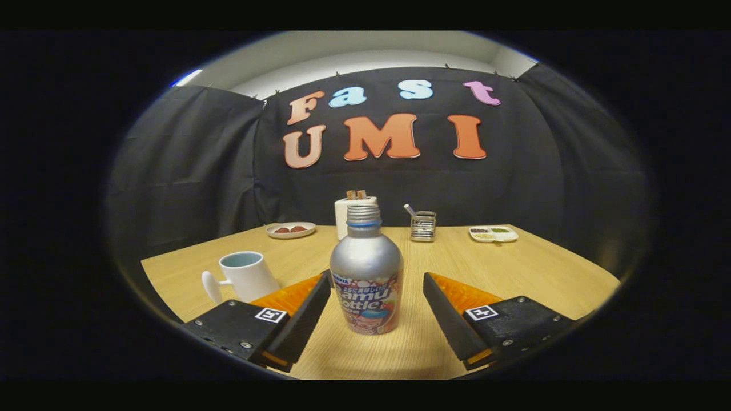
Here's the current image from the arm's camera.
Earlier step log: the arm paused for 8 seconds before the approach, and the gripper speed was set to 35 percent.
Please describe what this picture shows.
The picture shows a wide-angle view of a wooden table with a silver bottle between two open gripper jaws, a mug to the left, several small items behind, and colorful letters on a black backdrop.
Find the depth of the white divided dish at (493, 233). (in mm)
583
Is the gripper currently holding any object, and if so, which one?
The gripper does not appear to be holding anything, as its jaws are open on either side of an object.
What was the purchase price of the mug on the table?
Cannot be determined from the photo.
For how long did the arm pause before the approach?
The arm paused for 8 seconds before the approach.
